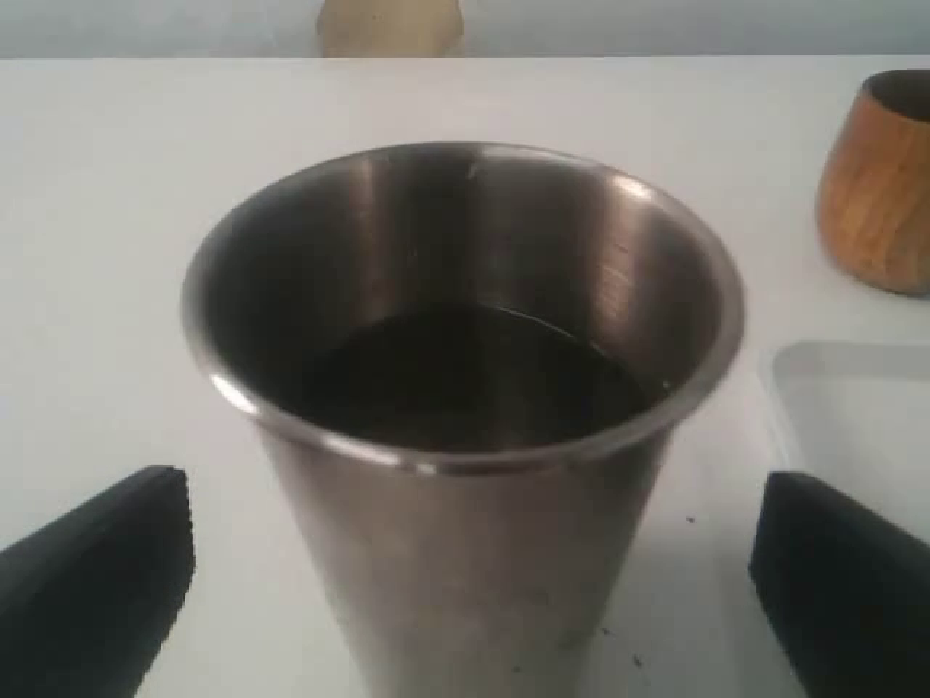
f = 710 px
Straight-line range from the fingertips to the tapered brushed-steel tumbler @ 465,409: 2.1 inches.
